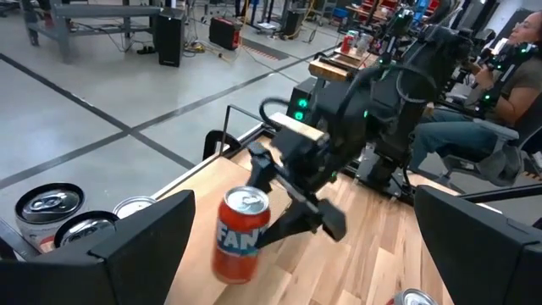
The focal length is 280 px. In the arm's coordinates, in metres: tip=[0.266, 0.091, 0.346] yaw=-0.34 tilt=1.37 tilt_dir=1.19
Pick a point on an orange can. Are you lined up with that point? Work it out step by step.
Orange can: pixel (240, 235)
Spot straight below the gripper: below the picture
Gap right in the picture ≈ -0.010 m
Gap up in the picture ≈ 0.139 m
Picture right, in the arm's axes = (cos(yaw), sin(yaw)) = (cos(-0.34), sin(-0.34)) = (0.943, -0.333)
Picture up, in the arm's axes = (-sin(yaw), cos(yaw)) = (0.333, 0.943)
Move = gap right × picture right + gap up × picture up = -0.010 × (0.943, -0.333) + 0.139 × (0.333, 0.943) = (0.037, 0.134) m
New position = tip + move = (0.266, 0.091) + (0.037, 0.134) = (0.303, 0.225) m
Length of the move = √(0.037² + 0.134²) = 0.139 m
Lined up (within 0.02 m)? 0.139 ≥ 0.02, so no
